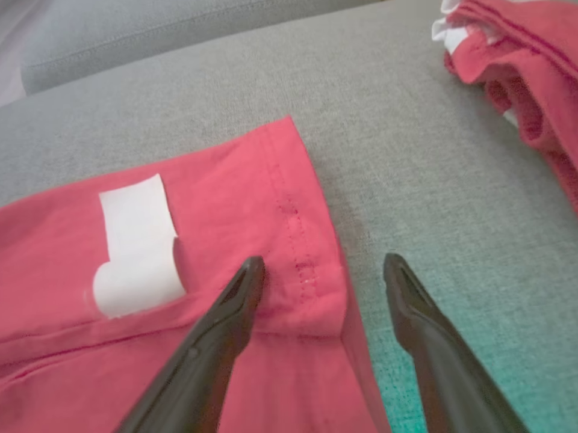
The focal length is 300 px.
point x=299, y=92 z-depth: 18 cm.
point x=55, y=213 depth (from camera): 13 cm.
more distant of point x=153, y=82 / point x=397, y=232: Point x=153, y=82.
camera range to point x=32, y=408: 10 cm.
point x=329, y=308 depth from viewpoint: 9 cm.
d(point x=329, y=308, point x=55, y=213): 12 cm.
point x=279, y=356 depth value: 9 cm.
